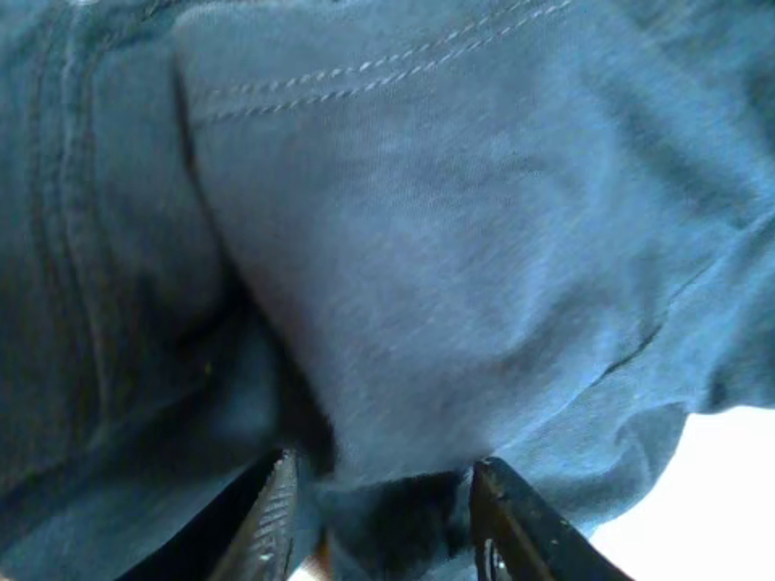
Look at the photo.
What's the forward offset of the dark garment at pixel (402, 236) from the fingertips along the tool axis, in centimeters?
1.7 cm.
